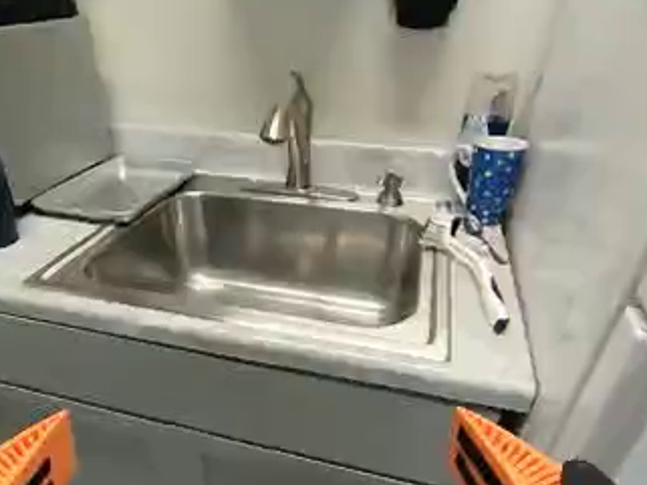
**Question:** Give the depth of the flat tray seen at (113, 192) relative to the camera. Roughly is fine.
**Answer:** roughly 98 centimeters

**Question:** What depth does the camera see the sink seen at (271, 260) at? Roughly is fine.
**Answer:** roughly 103 centimeters

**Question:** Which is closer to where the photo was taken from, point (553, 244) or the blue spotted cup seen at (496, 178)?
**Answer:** point (553, 244)

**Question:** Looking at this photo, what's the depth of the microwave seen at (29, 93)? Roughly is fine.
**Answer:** roughly 89 centimeters

